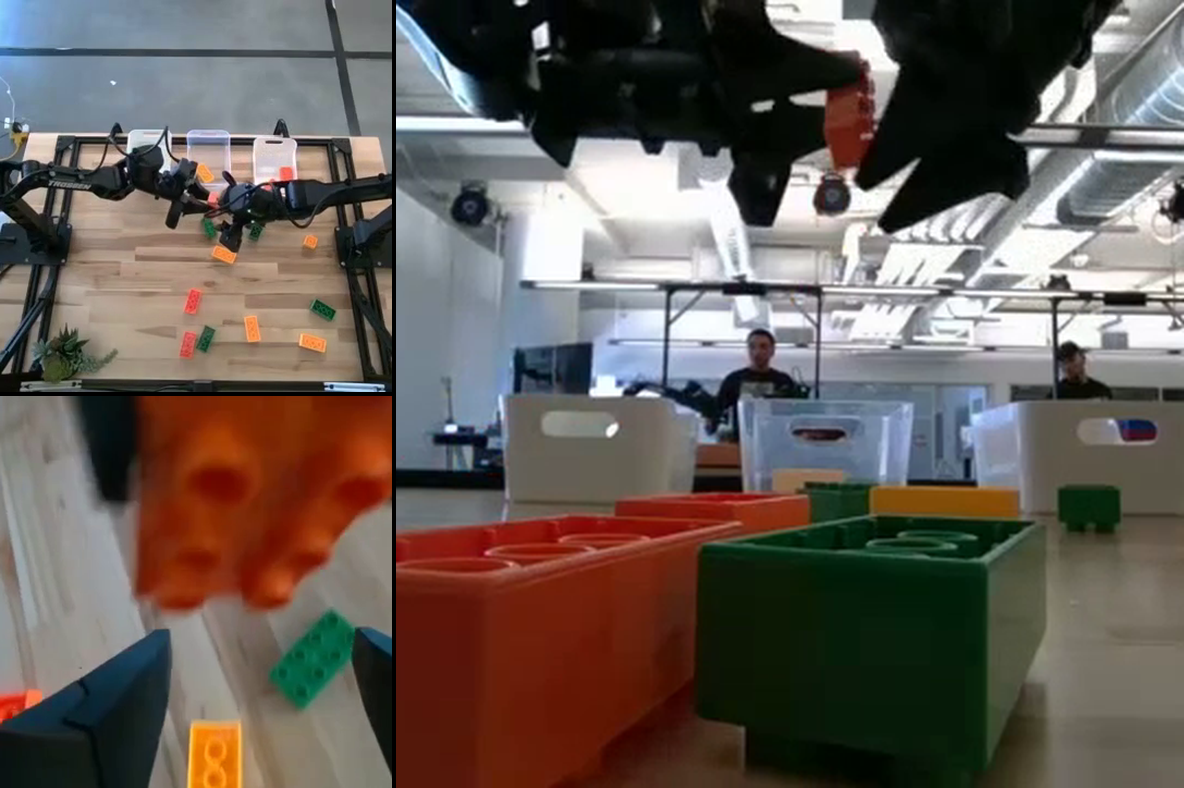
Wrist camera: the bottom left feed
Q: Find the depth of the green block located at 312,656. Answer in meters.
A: Estimated at 0.261 m.
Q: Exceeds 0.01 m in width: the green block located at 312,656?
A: yes
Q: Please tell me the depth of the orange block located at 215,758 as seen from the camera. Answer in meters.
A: Approximately 0.244 m.
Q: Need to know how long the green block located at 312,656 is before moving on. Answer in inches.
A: It measures roughly 2.6 in.
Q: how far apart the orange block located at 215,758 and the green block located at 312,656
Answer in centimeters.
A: Roughly 8.8 cm in a straight line.
